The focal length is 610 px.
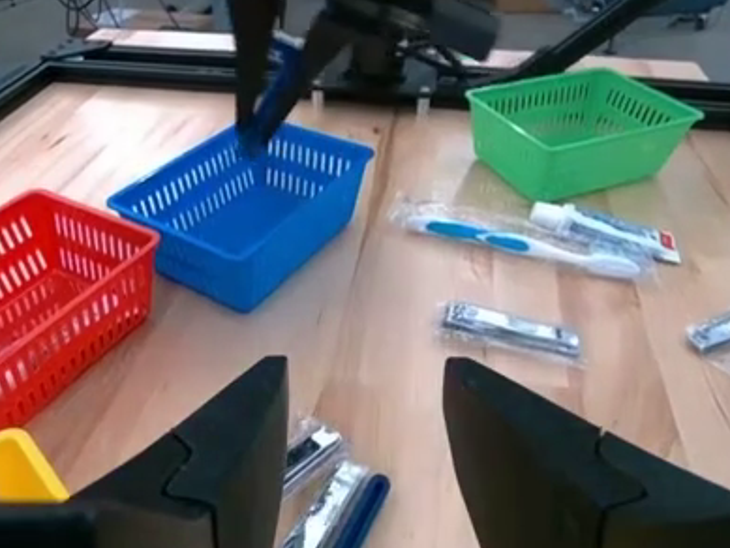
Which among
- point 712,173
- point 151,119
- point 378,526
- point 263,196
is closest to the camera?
point 378,526

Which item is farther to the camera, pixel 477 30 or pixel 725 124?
pixel 725 124

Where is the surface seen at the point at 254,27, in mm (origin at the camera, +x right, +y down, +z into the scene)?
(-52, -115, 281)

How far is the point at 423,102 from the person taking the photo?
59.9 centimetres

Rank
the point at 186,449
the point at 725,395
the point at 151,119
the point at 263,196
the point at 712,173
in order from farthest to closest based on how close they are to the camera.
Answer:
1. the point at 151,119
2. the point at 712,173
3. the point at 263,196
4. the point at 725,395
5. the point at 186,449

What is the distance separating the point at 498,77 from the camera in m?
0.631

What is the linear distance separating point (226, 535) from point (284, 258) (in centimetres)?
31.7

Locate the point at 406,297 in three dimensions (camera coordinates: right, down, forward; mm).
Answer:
(25, 15, 390)

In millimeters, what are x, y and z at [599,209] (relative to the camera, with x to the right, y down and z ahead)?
(179, -50, 482)

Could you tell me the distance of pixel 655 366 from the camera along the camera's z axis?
0.355 meters

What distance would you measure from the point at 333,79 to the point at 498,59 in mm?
208

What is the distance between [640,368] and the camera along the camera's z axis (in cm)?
35.3

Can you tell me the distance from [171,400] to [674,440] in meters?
0.259

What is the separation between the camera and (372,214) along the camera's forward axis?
0.461 meters

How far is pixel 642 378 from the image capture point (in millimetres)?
348

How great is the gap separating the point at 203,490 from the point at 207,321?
1.030 ft

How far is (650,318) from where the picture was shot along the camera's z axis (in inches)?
15.19

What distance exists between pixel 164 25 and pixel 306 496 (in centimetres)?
261.4

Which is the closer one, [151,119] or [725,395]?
[725,395]

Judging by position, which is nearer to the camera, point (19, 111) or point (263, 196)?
point (263, 196)

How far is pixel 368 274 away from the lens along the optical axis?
0.405 metres

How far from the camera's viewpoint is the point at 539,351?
1.177 ft

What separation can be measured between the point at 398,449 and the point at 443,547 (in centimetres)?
5.2
